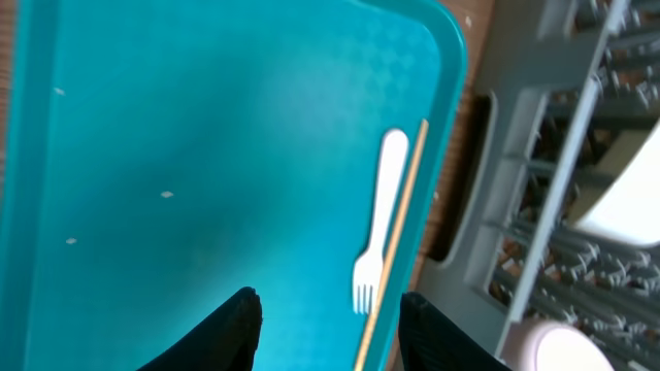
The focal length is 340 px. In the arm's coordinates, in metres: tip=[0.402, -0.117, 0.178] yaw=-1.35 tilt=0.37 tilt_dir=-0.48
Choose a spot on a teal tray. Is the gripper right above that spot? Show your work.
Teal tray: pixel (225, 102)
Going straight down, the gripper lands at: (274, 189)
Gap right in the picture ≈ -0.035 m
Gap up in the picture ≈ 0.067 m
Picture right, in the arm's axes = (cos(yaw), sin(yaw)) = (cos(-1.35), sin(-1.35)) = (0.219, -0.976)
Picture up, in the arm's axes = (-sin(yaw), cos(yaw)) = (0.976, 0.219)
Move = gap right × picture right + gap up × picture up = -0.035 × (0.219, -0.976) + 0.067 × (0.976, 0.219) = (0.058, 0.049) m
Target = tip + move = (0.402, -0.117) + (0.058, 0.049) = (0.460, -0.068) m
Length of the move = √(0.058² + 0.049²) = 0.076 m
Lined up (within 0.02 m)? 0.076 ≥ 0.02, so no
